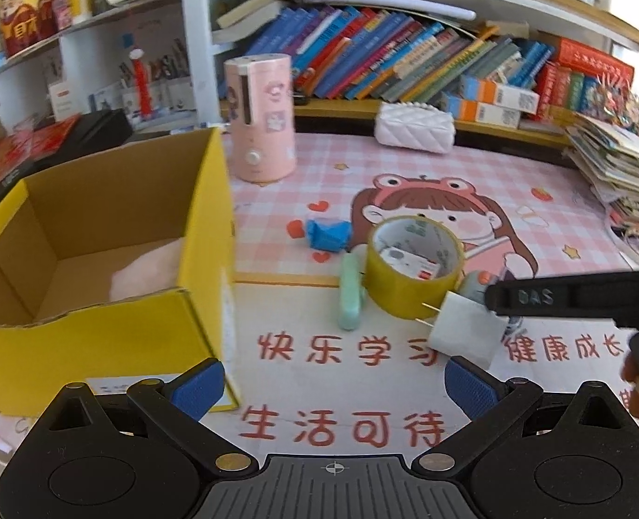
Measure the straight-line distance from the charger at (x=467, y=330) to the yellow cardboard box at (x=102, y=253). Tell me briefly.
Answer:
Approximately 14.9 in.
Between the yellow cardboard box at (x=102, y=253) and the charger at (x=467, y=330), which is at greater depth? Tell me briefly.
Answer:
the yellow cardboard box
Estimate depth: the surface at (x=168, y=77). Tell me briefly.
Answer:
27.6 in from the camera.
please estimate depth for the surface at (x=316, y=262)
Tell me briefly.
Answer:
Its depth is about 12.8 in.
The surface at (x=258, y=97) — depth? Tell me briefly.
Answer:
It's about 14.6 in away.
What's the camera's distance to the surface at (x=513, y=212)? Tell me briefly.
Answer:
Around 15.6 in.
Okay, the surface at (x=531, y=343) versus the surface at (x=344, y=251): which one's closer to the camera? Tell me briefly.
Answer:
The closer one is the surface at (x=531, y=343).
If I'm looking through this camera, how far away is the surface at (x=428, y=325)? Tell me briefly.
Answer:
It's 10.5 in away.
